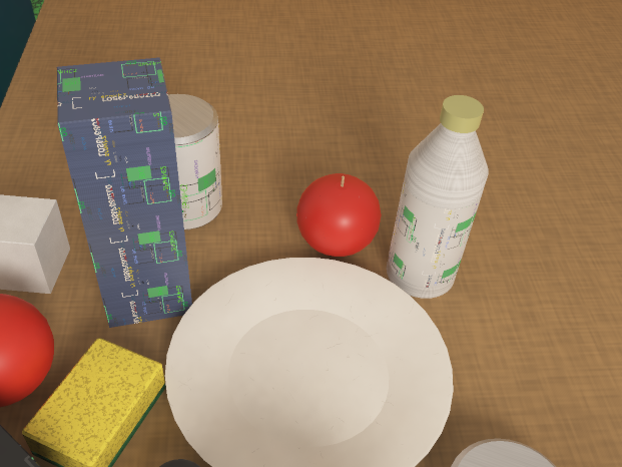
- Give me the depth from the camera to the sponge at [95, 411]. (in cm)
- about 47.6 centimetres
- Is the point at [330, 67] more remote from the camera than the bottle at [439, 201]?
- yep
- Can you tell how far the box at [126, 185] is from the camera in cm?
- about 46.7 centimetres
